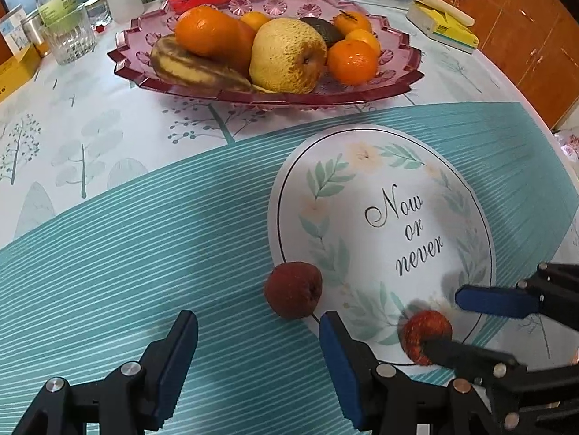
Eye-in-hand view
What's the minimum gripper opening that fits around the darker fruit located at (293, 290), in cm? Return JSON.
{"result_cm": 3.0}
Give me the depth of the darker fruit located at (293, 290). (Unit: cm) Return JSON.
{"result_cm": 13.4}
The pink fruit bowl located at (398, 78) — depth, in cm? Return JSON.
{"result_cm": 14.8}
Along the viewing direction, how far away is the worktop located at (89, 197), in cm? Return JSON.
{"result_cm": 18.6}
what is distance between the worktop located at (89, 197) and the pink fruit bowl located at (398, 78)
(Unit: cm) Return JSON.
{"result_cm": 25.3}
